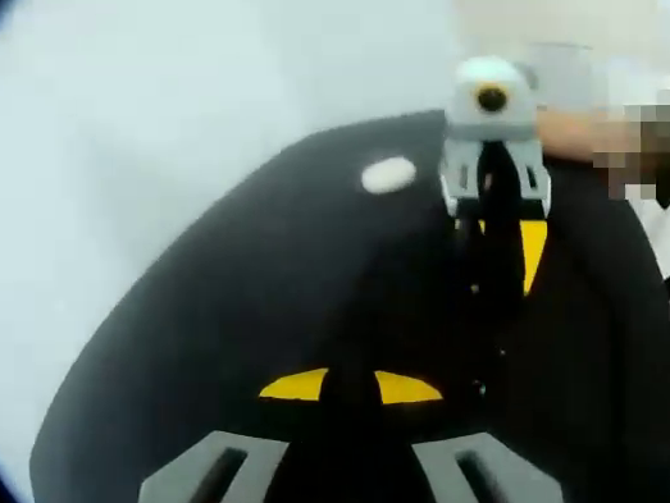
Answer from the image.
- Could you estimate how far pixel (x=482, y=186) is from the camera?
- It's roughly 0.179 meters from the lens.
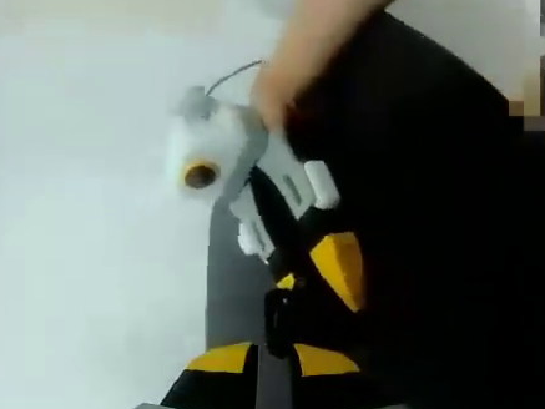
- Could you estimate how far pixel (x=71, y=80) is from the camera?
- It's roughly 0.469 meters from the lens.
